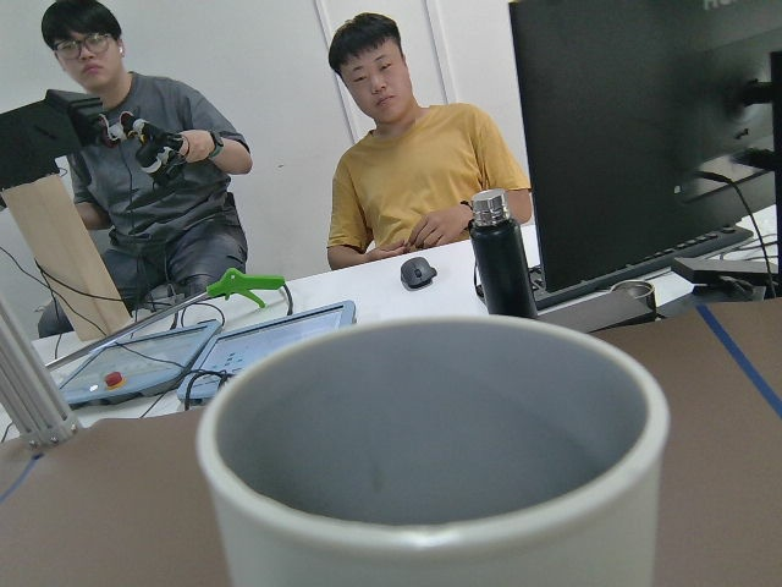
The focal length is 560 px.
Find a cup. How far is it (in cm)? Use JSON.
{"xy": [473, 451], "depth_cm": 15.6}
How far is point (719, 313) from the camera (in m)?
0.582
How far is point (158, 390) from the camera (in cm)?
100.5
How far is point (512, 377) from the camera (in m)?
0.146
